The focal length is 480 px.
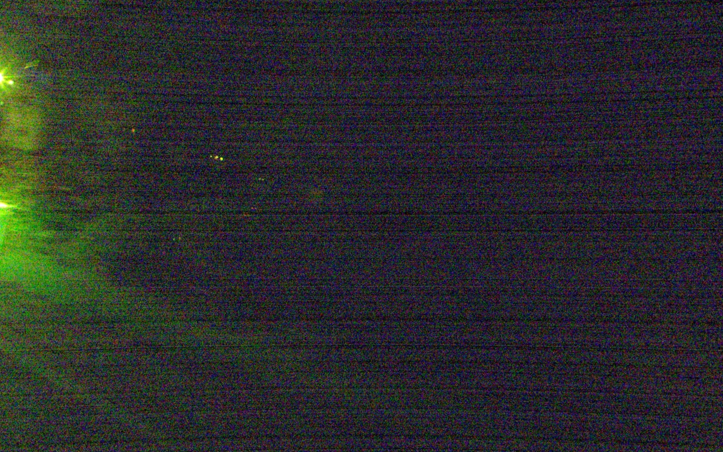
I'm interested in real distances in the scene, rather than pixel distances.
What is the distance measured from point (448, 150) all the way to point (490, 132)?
160 cm

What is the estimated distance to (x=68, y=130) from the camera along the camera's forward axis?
14.1m

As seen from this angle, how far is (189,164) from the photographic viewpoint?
31.2ft

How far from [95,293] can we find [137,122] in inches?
205

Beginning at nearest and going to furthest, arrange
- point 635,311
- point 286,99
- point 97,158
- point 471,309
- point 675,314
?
point 675,314 < point 635,311 < point 286,99 < point 471,309 < point 97,158

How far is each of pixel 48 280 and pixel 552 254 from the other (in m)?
7.44

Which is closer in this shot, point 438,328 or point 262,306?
point 438,328

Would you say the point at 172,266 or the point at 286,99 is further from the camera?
the point at 172,266

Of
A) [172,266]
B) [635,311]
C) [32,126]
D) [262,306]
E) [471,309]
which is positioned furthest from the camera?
[32,126]

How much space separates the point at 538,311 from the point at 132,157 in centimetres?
840

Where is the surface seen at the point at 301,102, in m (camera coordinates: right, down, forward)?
(-0.60, -1.19, 4.82)

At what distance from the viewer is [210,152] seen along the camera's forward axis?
9.68 m

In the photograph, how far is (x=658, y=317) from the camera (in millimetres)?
4083

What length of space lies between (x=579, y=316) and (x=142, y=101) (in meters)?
9.96

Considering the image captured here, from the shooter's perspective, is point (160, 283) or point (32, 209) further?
point (32, 209)

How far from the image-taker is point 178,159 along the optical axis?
913cm

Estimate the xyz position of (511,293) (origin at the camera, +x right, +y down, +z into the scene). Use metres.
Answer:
(1.89, 0.82, 5.94)

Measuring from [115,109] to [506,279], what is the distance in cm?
1079

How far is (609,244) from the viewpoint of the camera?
4388mm

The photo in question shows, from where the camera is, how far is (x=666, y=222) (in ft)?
16.5

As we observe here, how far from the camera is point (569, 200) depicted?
5218 mm

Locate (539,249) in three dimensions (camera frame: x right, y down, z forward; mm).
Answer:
(1910, 245, 5056)

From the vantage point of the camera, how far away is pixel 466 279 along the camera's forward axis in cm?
635
